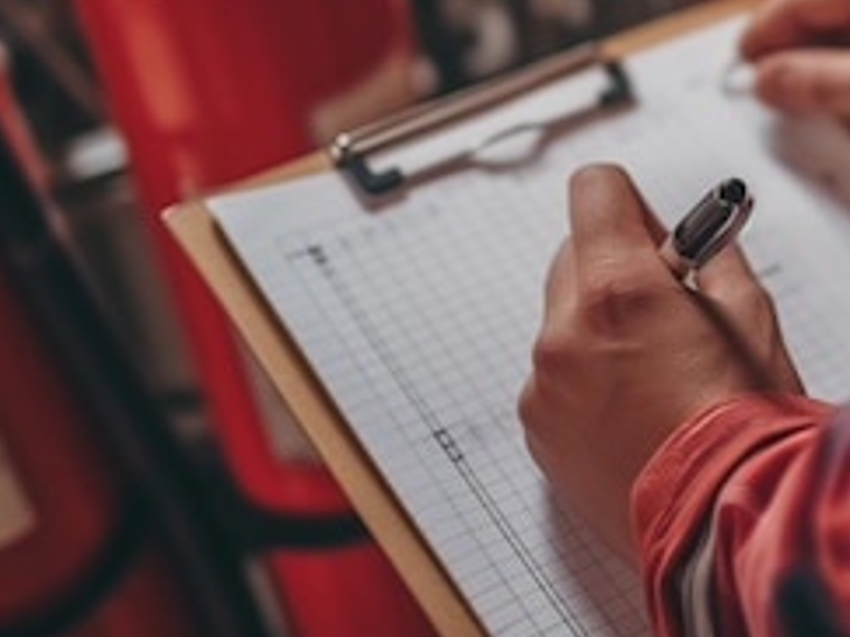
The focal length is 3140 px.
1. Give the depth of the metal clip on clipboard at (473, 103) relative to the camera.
Somewhere near 1.252 m.
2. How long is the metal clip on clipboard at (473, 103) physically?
It measures roughly 0.119 m.
